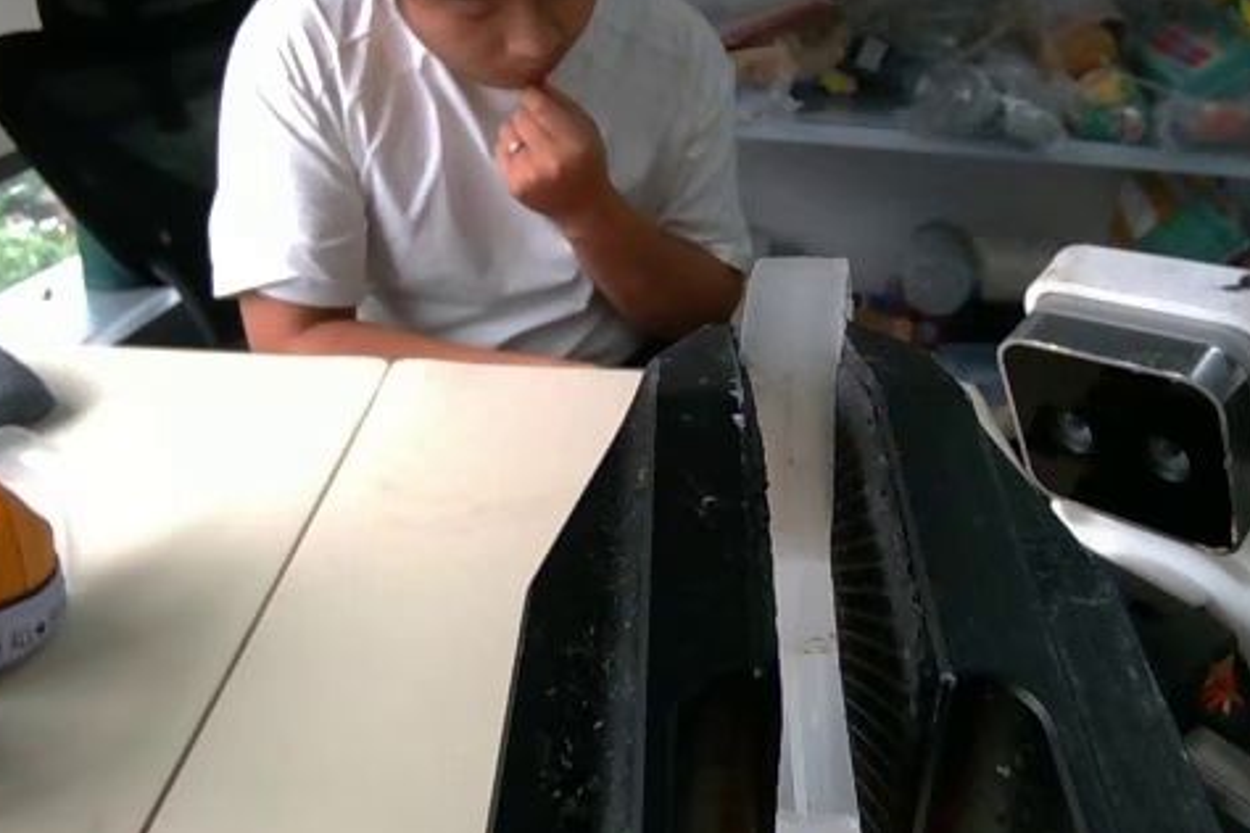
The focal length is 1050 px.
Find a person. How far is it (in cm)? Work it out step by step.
Location: (483, 119)
Opposite edges: (244, 25), (721, 45)
Size in pixels = √((721 - 244)² + (45 - 25)²) = 477 px
True size ≈ 41.4 cm
Distance = focal length · true size / size in pixels = 1050 · 41.4 / 477 = 91.1 cm
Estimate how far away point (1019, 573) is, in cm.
6.4
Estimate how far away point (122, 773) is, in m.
0.372
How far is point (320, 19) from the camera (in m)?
0.837
